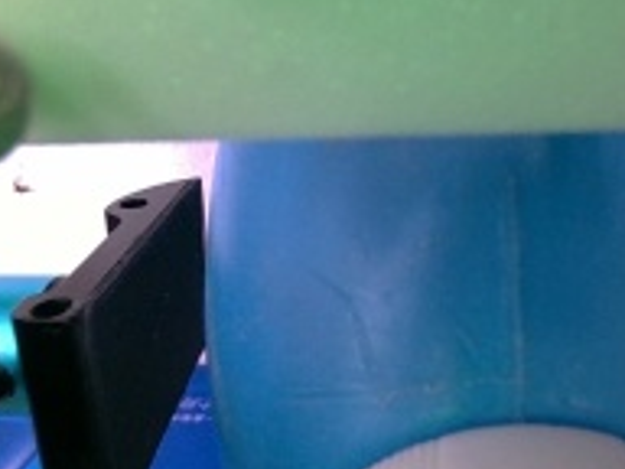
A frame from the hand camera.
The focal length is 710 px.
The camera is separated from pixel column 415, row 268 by 6.1 centimetres.
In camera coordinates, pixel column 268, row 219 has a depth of 6.6 centimetres.
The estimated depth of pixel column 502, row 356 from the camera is 6.0 centimetres.
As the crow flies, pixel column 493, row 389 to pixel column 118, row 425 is 4.5 centimetres.
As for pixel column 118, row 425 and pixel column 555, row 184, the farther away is pixel column 118, row 425.
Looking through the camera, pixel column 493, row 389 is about 6.0 centimetres away.
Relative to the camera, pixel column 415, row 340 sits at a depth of 6.1 centimetres.
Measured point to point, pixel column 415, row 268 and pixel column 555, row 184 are 1.4 centimetres apart.
